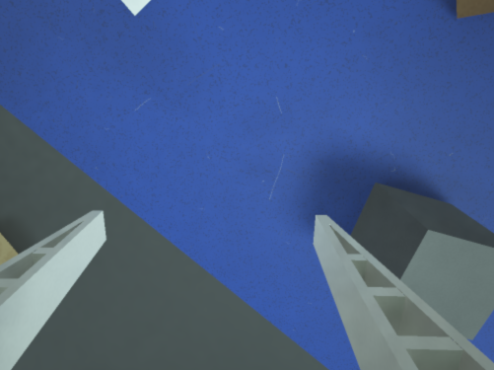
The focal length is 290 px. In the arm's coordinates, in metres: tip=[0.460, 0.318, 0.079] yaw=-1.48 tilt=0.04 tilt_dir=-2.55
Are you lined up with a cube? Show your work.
Cube: pixel (437, 255)
Going straight down, the gripper lands at: (220, 153)
Gap right in the picture: about 0.100 m
Gap up in the picture: about -0.030 m
Picture right, in the arm's axes = (cos(yaw), sin(yaw)) = (cos(-1.48), sin(-1.48)) = (0.091, -0.996)
Picture up, in the arm's axes = (-sin(yaw), cos(yaw)) = (0.996, 0.091)
Move = gap right * picture right + gap up * picture up = 0.100 * (0.091, -0.996) + (-0.030) * (0.996, 0.091) = (-0.021, -0.102) m
New position = tip + move = (0.460, 0.318) + (-0.021, -0.102) = (0.439, 0.216) m
Distance to move = sqrt((-0.021)^2 + (-0.102)^2) = 0.104 m
Lined up (within 0.02 m)? 0.104 >= 0.02, so no
